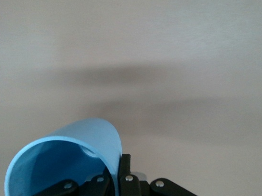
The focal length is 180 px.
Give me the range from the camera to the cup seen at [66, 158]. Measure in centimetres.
18.9 cm.
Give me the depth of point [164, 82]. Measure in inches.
10.9 in.
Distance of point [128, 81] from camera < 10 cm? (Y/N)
N.
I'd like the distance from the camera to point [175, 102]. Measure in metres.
0.282 m.
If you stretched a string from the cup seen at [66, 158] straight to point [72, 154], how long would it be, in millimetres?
10 mm.
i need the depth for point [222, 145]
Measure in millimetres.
286 mm.
